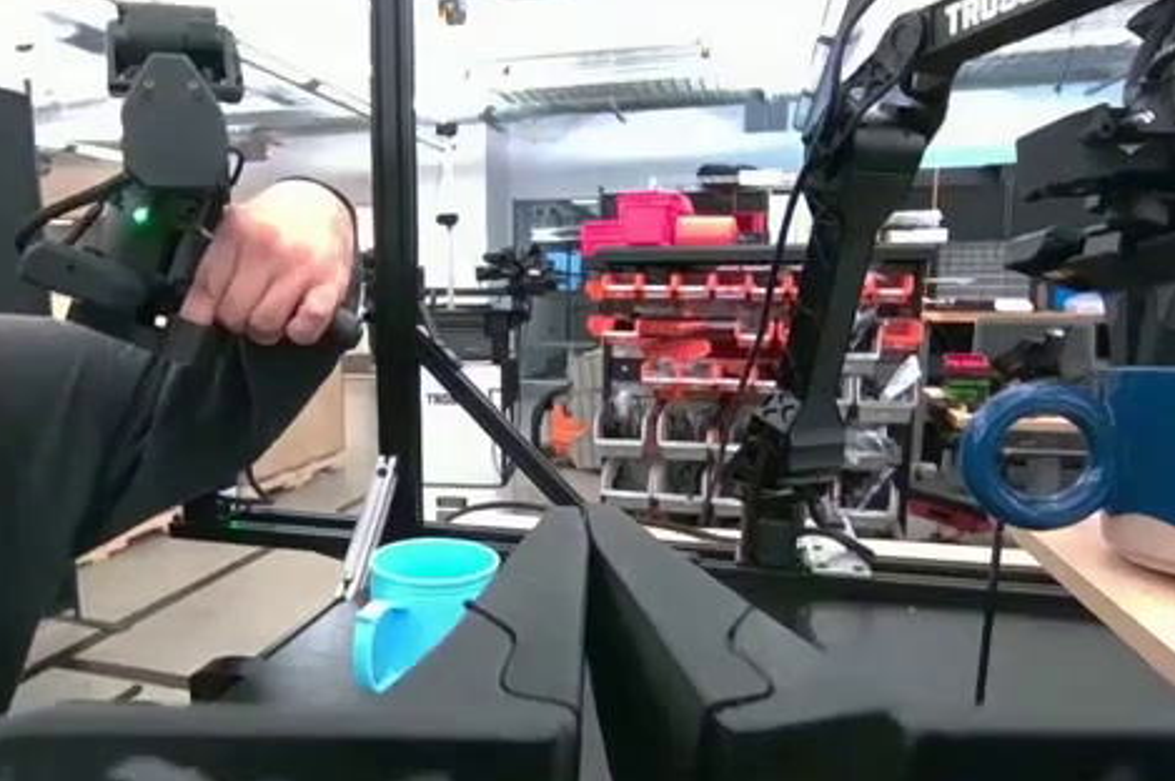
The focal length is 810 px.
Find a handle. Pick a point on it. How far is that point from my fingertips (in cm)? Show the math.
Where the fingertips would meet: pixel (578, 540), depth ≈ 10.9 cm
Handle: pixel (1038, 511), depth ≈ 33.0 cm
Ahead = object depth - fingertip depth = 33.0 - 10.9 = 22.1 cm
Right of the fingertips ≈ 21.1 cm
Down from the fingertips ≈ 2.6 cm
Distance = √(ahead² + right² + down²) = √(22.1² + 21.1² + 2.6²) = 30.7 cm
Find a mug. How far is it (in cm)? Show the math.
Pixel: (422, 599)
Edges: (353, 668), (455, 538)
Apparent size = √((455 - 353)² + (668 - 538)²) = 165 px
True size ≈ 11.3 cm
Depth = focal length · true size / apparent size = 810 · 11.3 / 165 = 55.5 cm
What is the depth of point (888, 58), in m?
0.585
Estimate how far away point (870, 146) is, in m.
0.603
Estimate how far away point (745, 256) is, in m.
2.476
